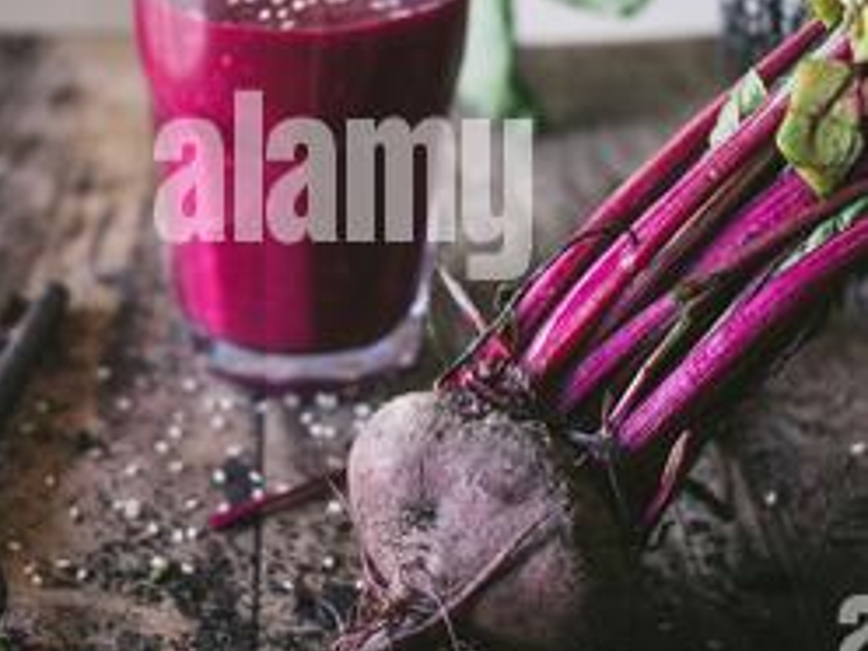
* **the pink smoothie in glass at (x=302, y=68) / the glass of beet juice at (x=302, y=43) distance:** 0.7 cm.
